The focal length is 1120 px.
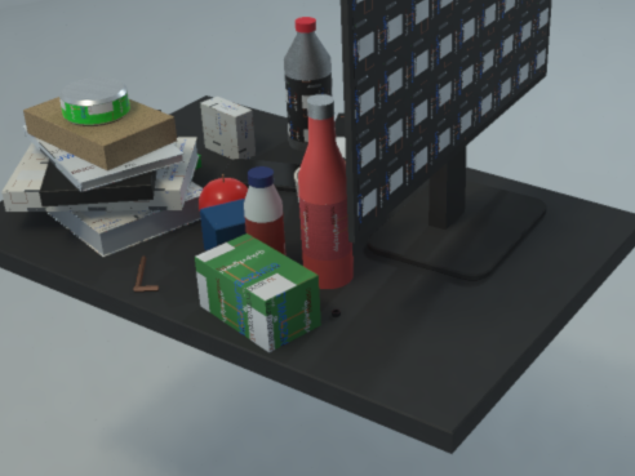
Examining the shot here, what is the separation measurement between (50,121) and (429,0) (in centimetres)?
53.6

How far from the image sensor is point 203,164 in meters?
1.635

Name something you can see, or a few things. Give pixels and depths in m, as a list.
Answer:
- bottle (324, 199): 1.273 m
- can (94, 101): 1.424 m

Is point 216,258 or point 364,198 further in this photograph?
point 216,258

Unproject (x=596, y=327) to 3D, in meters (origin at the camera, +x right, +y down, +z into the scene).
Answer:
(0.578, 0.184, 2.275)

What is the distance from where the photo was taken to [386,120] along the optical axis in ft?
3.898

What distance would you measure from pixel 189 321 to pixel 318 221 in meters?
0.187

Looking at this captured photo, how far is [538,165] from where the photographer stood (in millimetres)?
2912

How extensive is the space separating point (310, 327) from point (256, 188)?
0.177 metres

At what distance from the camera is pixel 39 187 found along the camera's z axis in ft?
4.768

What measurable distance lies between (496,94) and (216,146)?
17.55 inches

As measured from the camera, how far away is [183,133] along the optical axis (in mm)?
1729

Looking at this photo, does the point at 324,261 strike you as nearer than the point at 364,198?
No

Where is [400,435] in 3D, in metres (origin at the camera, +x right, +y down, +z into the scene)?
(0.151, 0.359, 2.014)

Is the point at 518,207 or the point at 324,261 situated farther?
the point at 518,207

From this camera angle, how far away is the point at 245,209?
132.4 centimetres

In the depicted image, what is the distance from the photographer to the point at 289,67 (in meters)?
1.603

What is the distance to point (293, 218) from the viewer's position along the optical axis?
1487 mm
